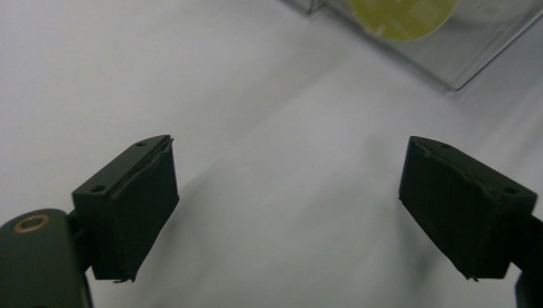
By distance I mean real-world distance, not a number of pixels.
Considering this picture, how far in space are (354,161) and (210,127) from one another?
0.209ft

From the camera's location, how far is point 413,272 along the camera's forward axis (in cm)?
9.8

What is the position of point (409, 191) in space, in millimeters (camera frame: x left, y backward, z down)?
(-46, -92, 12)

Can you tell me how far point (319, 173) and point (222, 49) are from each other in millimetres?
82

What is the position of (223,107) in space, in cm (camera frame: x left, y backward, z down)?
(2.2, -12.8, -2.2)

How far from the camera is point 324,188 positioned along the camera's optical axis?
11.1 cm

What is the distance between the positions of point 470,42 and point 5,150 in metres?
0.228

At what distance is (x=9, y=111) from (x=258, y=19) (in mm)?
129

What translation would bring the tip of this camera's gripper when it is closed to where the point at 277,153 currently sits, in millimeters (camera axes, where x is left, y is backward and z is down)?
(7, -6, -2)

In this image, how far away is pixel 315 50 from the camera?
0.143m

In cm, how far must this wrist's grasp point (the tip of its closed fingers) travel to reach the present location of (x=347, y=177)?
2.2

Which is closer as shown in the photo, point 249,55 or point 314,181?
point 314,181

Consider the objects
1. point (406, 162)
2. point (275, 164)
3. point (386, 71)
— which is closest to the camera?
point (406, 162)

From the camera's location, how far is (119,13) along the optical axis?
0.513 feet

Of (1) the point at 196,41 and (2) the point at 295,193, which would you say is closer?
(2) the point at 295,193

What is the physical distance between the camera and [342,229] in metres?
0.104

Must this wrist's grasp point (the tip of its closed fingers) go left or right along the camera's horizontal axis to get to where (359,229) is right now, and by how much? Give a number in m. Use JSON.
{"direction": "right", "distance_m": 0.023}

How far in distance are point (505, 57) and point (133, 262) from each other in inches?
7.29

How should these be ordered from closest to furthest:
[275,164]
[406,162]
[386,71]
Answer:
[406,162] < [275,164] < [386,71]

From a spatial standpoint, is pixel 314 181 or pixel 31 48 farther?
pixel 31 48

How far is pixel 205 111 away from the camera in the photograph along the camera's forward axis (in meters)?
0.127

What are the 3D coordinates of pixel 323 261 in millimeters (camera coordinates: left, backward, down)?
(-19, -100, 38)

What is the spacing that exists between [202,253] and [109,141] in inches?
2.56

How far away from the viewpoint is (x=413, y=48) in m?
0.143

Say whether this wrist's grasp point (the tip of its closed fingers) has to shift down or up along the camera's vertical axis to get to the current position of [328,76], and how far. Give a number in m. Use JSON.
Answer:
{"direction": "up", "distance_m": 0.040}

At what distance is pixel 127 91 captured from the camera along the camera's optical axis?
133 millimetres

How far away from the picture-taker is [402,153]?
0.117 m
